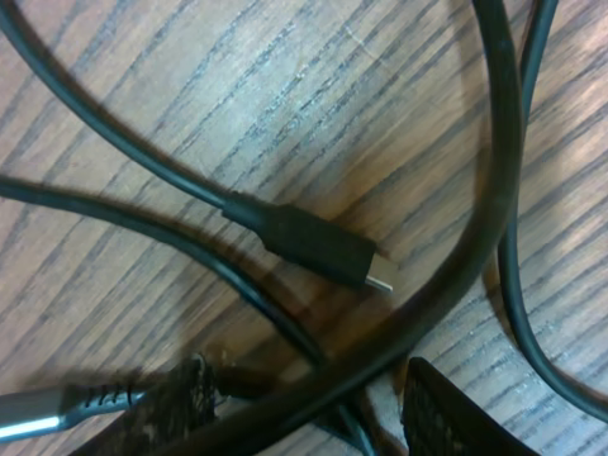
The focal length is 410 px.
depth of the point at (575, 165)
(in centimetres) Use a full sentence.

The estimated depth of the point at (575, 165) from the camera is 9.1 centimetres.

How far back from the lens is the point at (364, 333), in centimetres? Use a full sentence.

The point at (364, 333) has a depth from the camera of 10.1 centimetres.

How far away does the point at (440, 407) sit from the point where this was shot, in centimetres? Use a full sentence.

In this image, the depth of the point at (440, 407) is roughly 7.0 centimetres.

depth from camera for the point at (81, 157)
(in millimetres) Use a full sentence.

Relative to the camera, the point at (81, 157) sits at a depth of 102 millimetres.

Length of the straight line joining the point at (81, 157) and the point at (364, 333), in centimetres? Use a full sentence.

The distance of the point at (81, 157) from the point at (364, 333) is about 8.2 centimetres.

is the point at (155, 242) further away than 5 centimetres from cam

Yep

